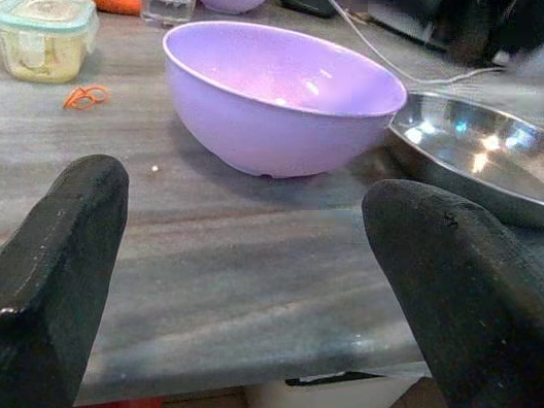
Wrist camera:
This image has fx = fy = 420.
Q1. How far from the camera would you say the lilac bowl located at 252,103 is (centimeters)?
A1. The estimated depth of the lilac bowl located at 252,103 from the camera is 19.1 centimeters.

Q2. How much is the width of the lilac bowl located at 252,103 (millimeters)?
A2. The lilac bowl located at 252,103 measures 116 millimeters across.

